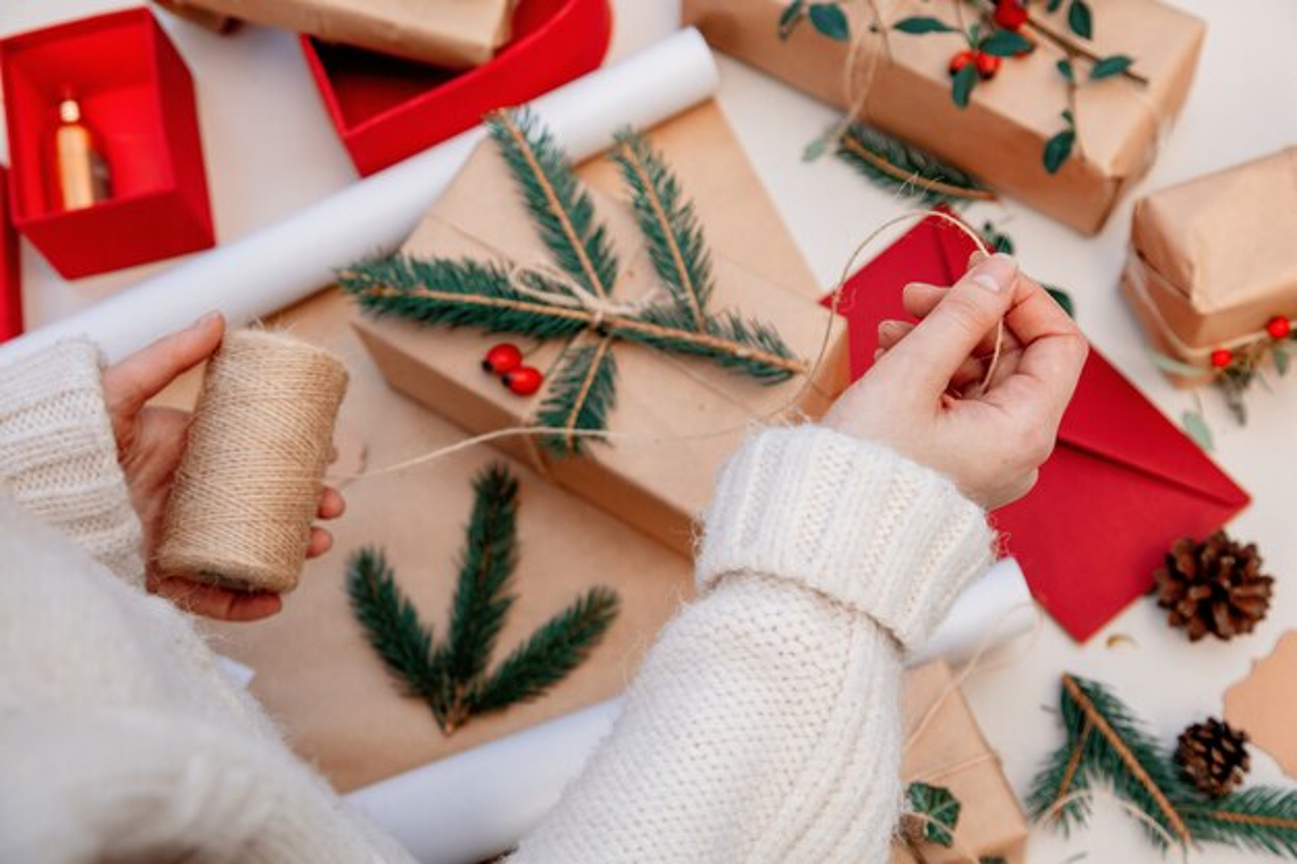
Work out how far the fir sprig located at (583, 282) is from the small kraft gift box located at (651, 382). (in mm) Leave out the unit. 59
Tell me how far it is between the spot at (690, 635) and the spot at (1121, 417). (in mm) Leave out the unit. 338
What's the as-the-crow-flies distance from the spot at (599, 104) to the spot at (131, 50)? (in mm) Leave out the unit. 256
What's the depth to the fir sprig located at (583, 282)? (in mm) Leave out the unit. 827
